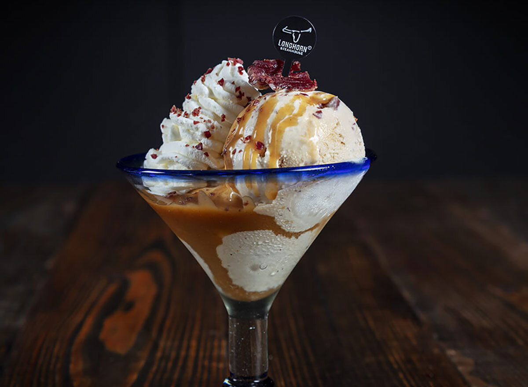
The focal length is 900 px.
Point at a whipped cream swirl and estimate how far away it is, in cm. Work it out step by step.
Pixel: (202, 120)
Edge pixels: (151, 190), (242, 62)
Size in the image = sqrt((242 - 151)**2 + (190 - 62)**2) = 157 px
Real size ~ 7.9 cm
Distance from the camera = focal length * real size / size in the image = 900 * 7.9 / 157 = 45.3 cm
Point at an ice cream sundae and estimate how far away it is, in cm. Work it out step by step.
Pixel: (253, 141)
Edge pixels: (219, 291), (280, 62)
Size in the image = sqrt((280 - 219)**2 + (291 - 62)**2) = 237 px
Real size ~ 11.2 cm
Distance from the camera = focal length * real size / size in the image = 900 * 11.2 / 237 = 42.5 cm
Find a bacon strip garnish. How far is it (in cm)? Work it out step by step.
Pixel: (276, 79)
Edge pixels: (247, 71), (317, 82)
Size in the image = sqrt((317 - 247)**2 + (82 - 71)**2) = 71 px
Real size ~ 3.5 cm
Distance from the camera = focal length * real size / size in the image = 900 * 3.5 / 71 = 44.4 cm
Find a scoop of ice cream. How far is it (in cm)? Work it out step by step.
Pixel: (293, 132)
Edge pixels: (226, 138), (358, 127)
Size in the image = sqrt((358 - 226)**2 + (138 - 127)**2) = 132 px
Real size ~ 6.2 cm
Distance from the camera = focal length * real size / size in the image = 900 * 6.2 / 132 = 42.3 cm
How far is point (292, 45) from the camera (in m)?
0.453
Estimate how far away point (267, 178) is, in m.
0.389
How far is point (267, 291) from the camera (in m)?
0.454
